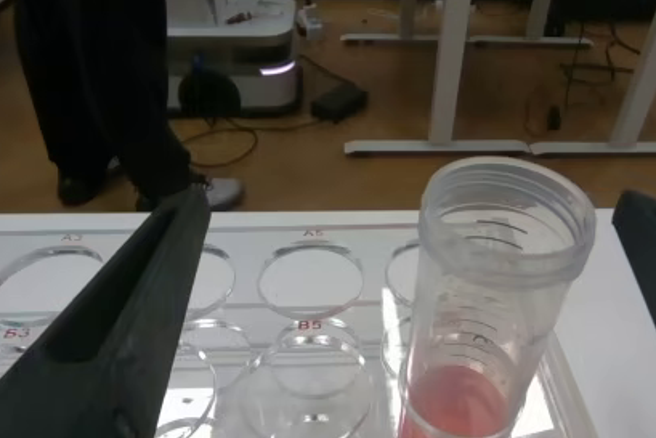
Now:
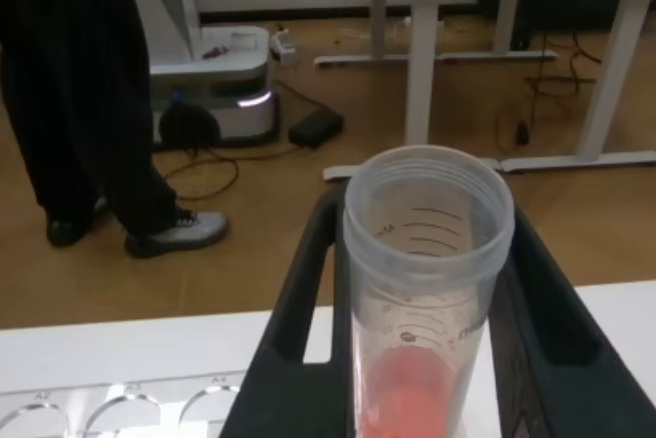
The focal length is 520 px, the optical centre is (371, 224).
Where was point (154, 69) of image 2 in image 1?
[173, 31]
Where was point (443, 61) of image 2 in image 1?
[473, 44]
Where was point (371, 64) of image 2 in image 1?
[399, 43]
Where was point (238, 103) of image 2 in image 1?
[260, 71]
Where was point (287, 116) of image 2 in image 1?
[310, 89]
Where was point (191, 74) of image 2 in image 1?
[212, 38]
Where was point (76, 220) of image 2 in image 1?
[88, 179]
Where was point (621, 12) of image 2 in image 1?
out of view
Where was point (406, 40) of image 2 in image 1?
[437, 23]
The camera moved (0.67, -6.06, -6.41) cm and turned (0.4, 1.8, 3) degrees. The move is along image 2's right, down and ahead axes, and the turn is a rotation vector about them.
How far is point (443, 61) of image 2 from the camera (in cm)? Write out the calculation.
Same point in image 1: (473, 44)
Lens distortion: small
Without the rotation = (473, 44) rotated by (-0.4, -1.8, -3) degrees = (447, 44)
Shift in y = 44 - 61 = -17 px
Pixels from centre = 44 - 224 = -180 px
Depth = (focal length · move down - pixels from centre · move ahead) / shift = (520 · (-6.06) - (-180) · (-6.41)) / (-17) = (-3151.2 - 1153.8) / (-17) = -4305 / (-17) = 253.2 cm
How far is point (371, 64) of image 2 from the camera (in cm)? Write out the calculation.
Same point in image 1: (399, 43)
Lens distortion: small
Without the rotation = (399, 43) rotated by (-0.4, -1.8, -3) degrees = (373, 46)
Shift in y = 46 - 64 = -18 px
Pixels from centre = 46 - 224 = -178 px
Depth = (focal length · move down - pixels from centre · move ahead) / shift = (520 · (-6.06) - (-178) · (-6.41)) / (-18) = (-3151.2 - 1140.98) / (-18) = -4292.18 / (-18) = 238.5 cm
